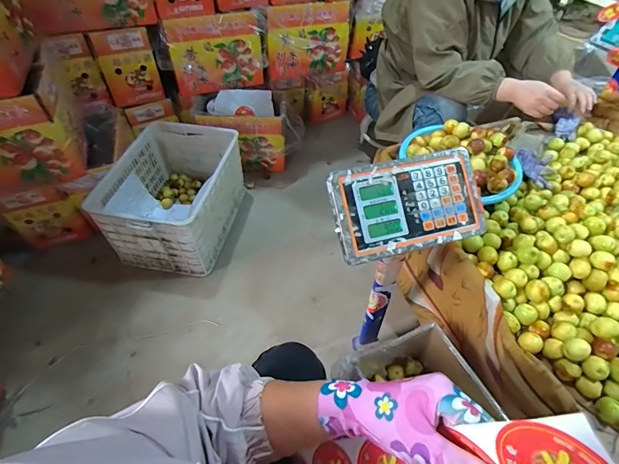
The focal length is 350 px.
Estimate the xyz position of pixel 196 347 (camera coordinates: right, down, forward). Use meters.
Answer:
(-0.341, 0.347, 1.060)

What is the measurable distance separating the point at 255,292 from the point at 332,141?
867 millimetres

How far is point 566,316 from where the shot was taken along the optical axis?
66.0 centimetres

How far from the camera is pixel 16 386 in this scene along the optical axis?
1.002m

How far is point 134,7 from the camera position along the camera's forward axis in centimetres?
111.9

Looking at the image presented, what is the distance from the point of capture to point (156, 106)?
56.81 inches

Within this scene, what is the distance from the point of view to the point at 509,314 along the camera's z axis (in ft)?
2.135

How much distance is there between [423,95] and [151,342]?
112.7 cm

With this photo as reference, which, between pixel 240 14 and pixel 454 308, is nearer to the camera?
pixel 454 308

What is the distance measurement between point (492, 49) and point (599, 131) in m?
0.395

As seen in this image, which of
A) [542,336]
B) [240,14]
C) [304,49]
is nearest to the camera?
[542,336]

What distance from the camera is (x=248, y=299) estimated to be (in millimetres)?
1144

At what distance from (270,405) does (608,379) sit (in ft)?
1.946

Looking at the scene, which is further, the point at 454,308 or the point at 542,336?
the point at 454,308

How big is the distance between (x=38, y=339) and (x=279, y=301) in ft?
2.484

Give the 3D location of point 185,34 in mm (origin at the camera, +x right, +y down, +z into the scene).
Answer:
(-434, -692, 1235)

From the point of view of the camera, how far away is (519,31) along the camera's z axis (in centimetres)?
113.2

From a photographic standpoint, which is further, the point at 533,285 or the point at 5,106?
the point at 5,106

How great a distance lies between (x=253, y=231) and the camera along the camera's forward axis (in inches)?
52.91

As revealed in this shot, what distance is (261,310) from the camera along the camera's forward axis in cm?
111.8

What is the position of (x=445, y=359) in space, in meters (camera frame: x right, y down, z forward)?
(0.282, 0.264, 0.729)

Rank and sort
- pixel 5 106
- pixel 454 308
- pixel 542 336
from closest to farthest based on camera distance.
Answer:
1. pixel 542 336
2. pixel 454 308
3. pixel 5 106

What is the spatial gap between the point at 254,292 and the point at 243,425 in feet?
2.667
